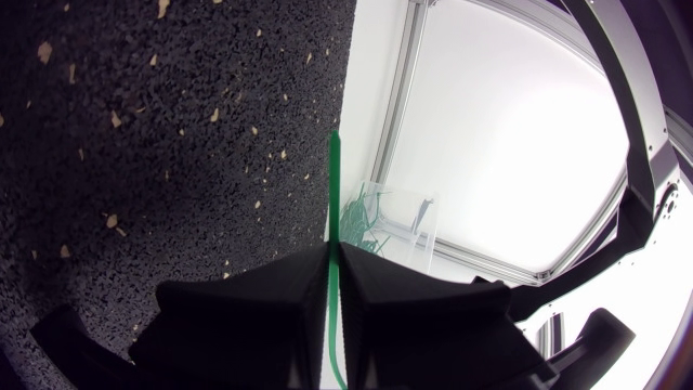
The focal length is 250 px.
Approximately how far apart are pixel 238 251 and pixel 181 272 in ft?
0.159

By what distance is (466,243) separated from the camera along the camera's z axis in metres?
0.714

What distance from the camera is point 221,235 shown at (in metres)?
0.120

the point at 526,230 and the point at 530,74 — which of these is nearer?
the point at 530,74

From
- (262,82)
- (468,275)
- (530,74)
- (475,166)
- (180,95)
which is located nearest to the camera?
(180,95)

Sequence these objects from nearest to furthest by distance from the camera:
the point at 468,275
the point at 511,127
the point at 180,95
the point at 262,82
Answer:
the point at 180,95
the point at 262,82
the point at 511,127
the point at 468,275

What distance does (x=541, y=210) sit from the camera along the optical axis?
0.533 meters

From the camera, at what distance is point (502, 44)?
0.388m

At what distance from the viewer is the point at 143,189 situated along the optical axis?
0.066m

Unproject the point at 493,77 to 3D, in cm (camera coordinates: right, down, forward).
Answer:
(35.9, -24.0, 44.0)

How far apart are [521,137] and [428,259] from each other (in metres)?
0.412

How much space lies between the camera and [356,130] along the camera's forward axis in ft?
1.144

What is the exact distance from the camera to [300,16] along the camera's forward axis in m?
0.111

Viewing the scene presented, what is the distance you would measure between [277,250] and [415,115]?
0.503 m

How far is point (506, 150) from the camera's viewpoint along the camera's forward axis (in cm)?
51.2

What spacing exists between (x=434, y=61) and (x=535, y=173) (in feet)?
1.306

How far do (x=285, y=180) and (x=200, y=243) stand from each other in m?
0.080

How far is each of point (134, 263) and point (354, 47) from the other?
245mm

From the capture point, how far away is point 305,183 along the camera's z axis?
211mm

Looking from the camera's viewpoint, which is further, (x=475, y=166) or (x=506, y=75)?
(x=475, y=166)

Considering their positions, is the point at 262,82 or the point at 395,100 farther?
the point at 395,100

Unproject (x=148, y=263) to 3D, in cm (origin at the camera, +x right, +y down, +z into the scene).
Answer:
(-7.6, 3.3, 7.4)

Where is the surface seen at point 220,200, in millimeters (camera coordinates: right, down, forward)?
(-57, 9, 111)
